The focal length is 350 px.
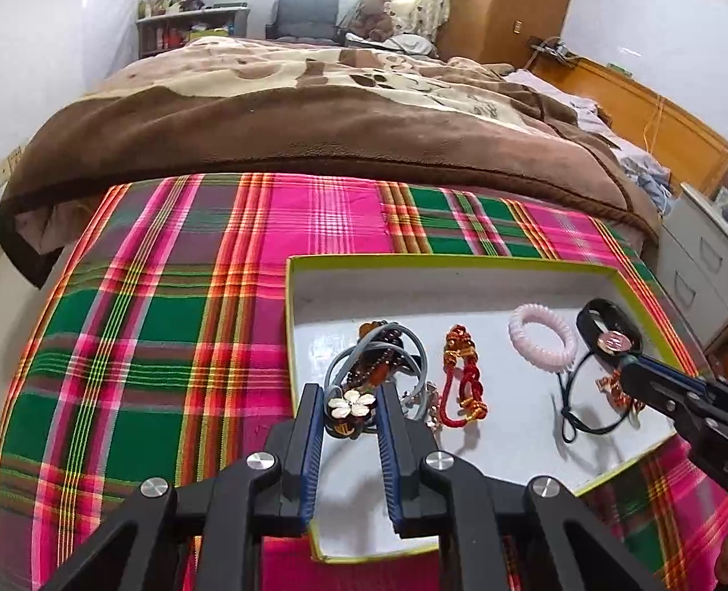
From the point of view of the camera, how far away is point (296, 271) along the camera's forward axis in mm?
192

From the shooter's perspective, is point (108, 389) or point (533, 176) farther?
point (533, 176)

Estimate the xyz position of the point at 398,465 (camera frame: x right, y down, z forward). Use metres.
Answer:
(0.008, 0.040, 0.076)

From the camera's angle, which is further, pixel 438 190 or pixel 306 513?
pixel 438 190

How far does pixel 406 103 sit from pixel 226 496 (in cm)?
87.1

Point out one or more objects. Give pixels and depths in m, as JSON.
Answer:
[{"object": "shallow green-rimmed white tray", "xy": [617, 282], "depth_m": 0.253}]

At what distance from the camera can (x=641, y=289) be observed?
30.4 cm

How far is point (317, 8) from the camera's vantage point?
1883mm

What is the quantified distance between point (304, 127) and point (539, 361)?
21.52 inches

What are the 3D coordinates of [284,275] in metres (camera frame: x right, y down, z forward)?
(-0.051, -0.013, 0.222)

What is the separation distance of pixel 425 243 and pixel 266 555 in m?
0.236

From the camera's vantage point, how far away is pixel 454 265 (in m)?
0.217

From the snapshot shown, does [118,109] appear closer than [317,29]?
Yes

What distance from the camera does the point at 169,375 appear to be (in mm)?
158

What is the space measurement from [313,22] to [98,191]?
7.626 ft

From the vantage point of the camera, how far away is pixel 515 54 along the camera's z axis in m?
1.670

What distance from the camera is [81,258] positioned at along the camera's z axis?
195 mm

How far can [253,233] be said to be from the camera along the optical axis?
0.809 feet
